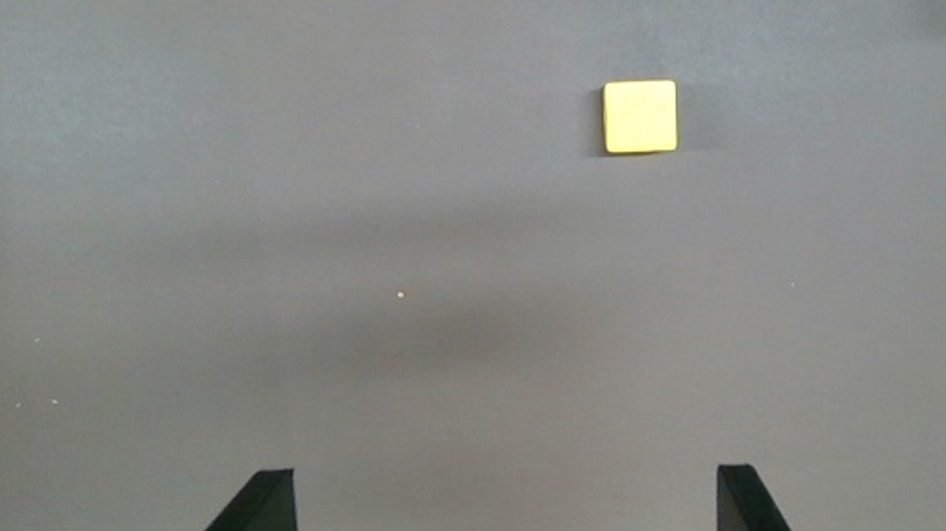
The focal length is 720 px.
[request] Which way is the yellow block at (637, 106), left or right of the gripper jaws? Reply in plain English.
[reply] From the hand's current position, the yellow block at (637, 106) is to the right.
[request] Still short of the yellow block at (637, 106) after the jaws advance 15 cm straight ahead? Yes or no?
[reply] Yes.
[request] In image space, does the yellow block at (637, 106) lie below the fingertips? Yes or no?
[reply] No.
